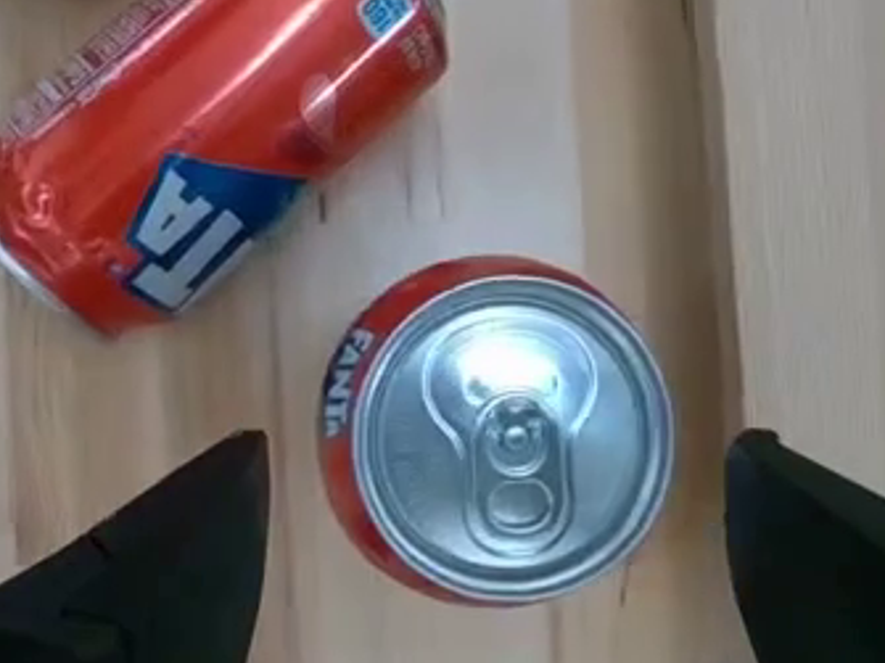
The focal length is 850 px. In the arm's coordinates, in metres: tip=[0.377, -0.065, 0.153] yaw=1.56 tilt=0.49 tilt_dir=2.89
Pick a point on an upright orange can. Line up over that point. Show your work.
Upright orange can: at (497, 434)
Going straight down, the gripper lands at: (465, 460)
Error right in the picture ≈ 0.005 m
Error up in the picture ≈ 0.004 m
Picture right, in the arm's axes = (cos(yaw), sin(yaw)) = (cos(1.56), sin(1.56)) = (0.011, 1.000)
Picture up, in the arm's axes = (-sin(yaw), cos(yaw)) = (-1.000, 0.011)
Move = error right · picture right + error up · picture up = 0.005 · (0.011, 1.000) + 0.004 · (-1.000, 0.011) = (-0.004, 0.005) m
Target = tip + move = (0.377, -0.065) + (-0.004, 0.005) = (0.373, -0.060) m
Distance to move = √((-0.004)² + 0.005²) = 0.006 m
Lined up already (within 0.02 m)? 0.006 < 0.02, so yes
